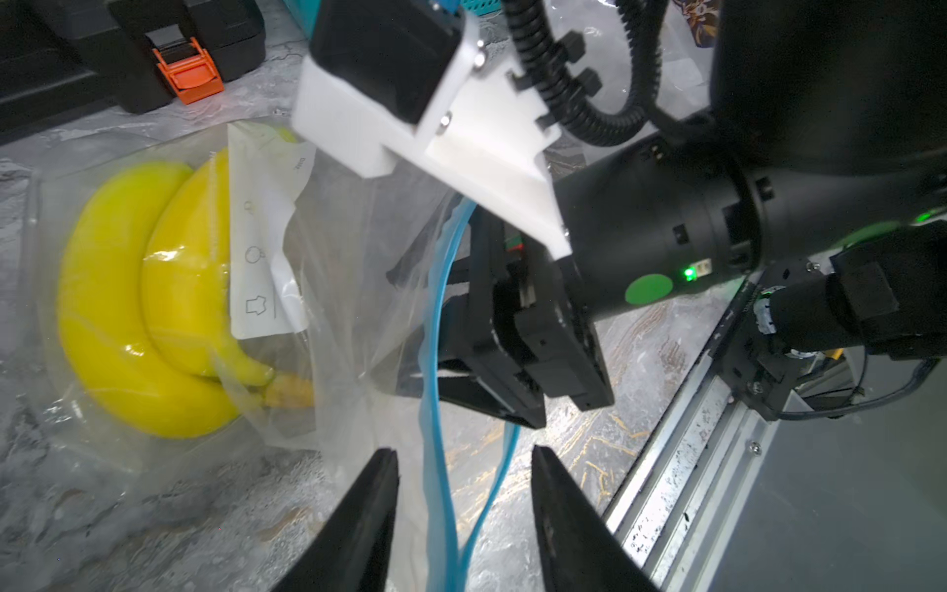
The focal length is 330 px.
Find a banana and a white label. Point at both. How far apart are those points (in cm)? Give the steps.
Banana: at (165, 401), depth ≈ 17.7 cm
White label: at (258, 299), depth ≈ 18.7 cm
Gap across the image ≈ 6.7 cm
Depth gap = 18.7 - 17.7 = 1.0 cm
Distance = √(gap across the image² + depth gap²) = √(6.7² + 1.0²) = 6.8 cm
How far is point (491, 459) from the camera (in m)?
0.255
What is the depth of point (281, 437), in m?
0.229
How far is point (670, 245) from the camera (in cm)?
11.6
